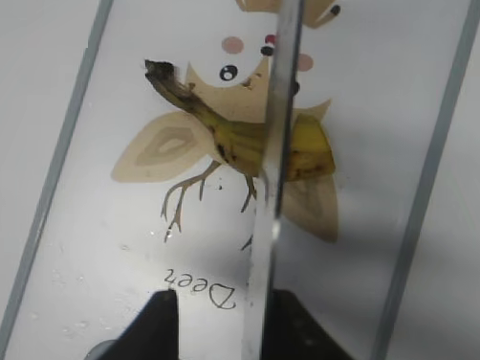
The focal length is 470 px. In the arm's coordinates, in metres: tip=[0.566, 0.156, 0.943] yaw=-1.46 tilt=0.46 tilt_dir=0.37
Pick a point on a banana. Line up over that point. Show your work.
Banana: pixel (229, 134)
Going straight down, the gripper lands at: (251, 280)
Gap right in the image ~ -0.010 m
Gap up in the image ~ 0.081 m
Image right, in the arm's axes = (cos(yaw), sin(yaw)) = (cos(-1.46), sin(-1.46)) = (0.111, -0.994)
Image up, in the arm's axes = (-sin(yaw), cos(yaw)) = (0.994, 0.111)
Move = gap right * image right + gap up * image up = -0.010 * (0.111, -0.994) + 0.081 * (0.994, 0.111) = (0.079, 0.019) m
New position = tip + move = (0.566, 0.156) + (0.079, 0.019) = (0.645, 0.175) m
Length of the move = sqrt(0.079**2 + 0.019**2) = 0.081 m
Lined up before the move (within 0.02 m)? 0.081 >= 0.02, so no
